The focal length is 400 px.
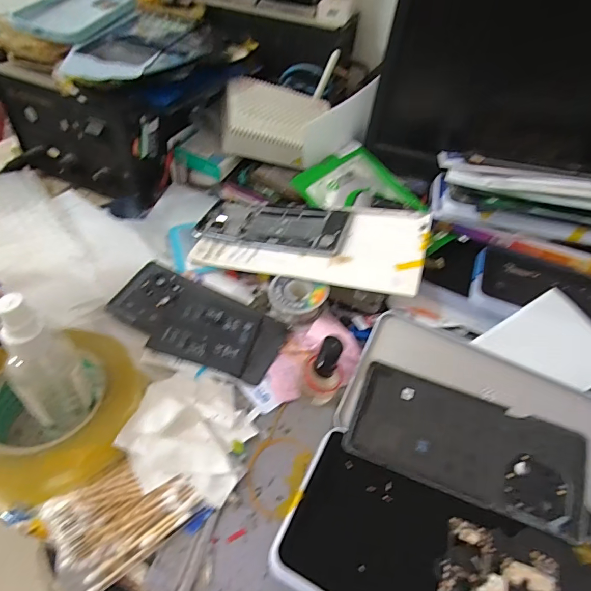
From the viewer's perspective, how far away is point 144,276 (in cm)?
39.8

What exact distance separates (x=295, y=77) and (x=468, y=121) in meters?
0.243

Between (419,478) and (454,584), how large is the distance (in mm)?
61

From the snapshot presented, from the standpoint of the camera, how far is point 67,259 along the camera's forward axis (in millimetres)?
388

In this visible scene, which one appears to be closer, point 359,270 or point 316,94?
point 359,270

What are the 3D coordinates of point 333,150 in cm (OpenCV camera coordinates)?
(4.8, -18.1, 50.3)

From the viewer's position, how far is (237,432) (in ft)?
1.026

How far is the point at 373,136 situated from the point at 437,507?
0.400m

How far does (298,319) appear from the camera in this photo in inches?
15.19

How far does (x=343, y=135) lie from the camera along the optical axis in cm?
49.2

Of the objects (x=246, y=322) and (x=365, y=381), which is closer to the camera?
(x=365, y=381)

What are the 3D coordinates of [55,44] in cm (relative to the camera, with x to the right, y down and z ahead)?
(-25.9, -27.0, 43.4)

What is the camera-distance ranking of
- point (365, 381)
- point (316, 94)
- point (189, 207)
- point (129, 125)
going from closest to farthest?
point (365, 381) → point (129, 125) → point (189, 207) → point (316, 94)

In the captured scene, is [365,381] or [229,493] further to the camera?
[365,381]

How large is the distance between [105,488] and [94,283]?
190mm

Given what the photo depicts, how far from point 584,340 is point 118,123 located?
1.605ft

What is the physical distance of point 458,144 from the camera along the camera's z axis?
0.488m

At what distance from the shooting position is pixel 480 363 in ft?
1.036

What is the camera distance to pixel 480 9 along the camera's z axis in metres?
0.483

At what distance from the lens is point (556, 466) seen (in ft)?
0.925

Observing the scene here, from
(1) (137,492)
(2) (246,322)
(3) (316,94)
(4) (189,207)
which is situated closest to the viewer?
(1) (137,492)

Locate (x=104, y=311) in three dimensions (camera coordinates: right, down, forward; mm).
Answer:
(-173, 15, 366)

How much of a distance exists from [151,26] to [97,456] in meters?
0.493
